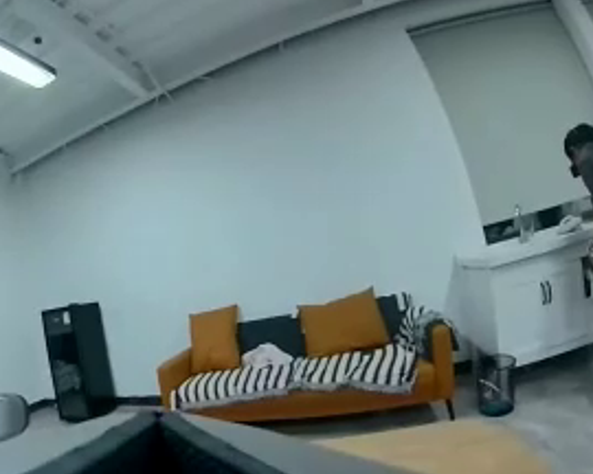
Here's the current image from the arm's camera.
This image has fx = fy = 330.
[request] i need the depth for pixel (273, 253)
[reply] approx. 250.7 centimeters
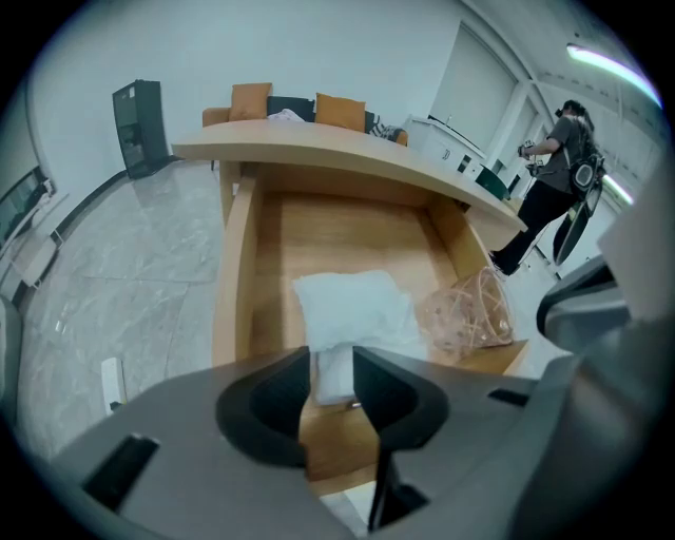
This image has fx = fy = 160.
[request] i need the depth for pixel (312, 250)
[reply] approx. 19.4 centimeters
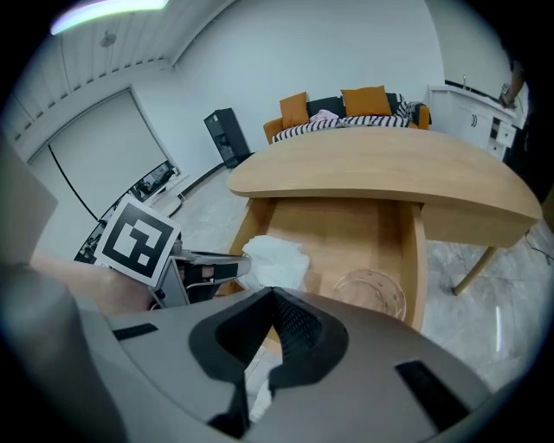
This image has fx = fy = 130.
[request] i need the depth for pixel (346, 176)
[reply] approx. 18.6 centimeters
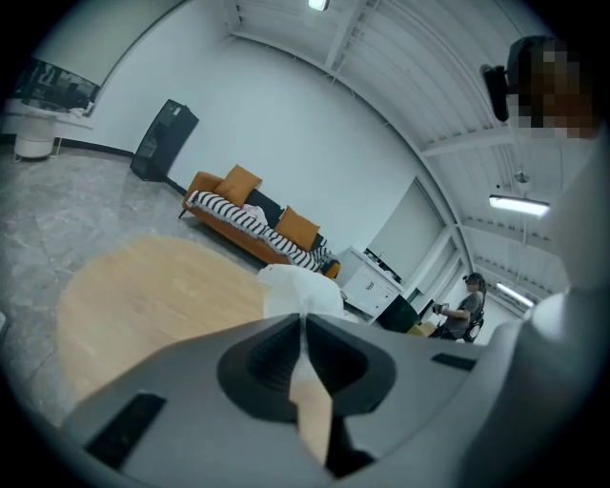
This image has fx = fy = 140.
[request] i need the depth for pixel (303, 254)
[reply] approx. 156.3 centimeters
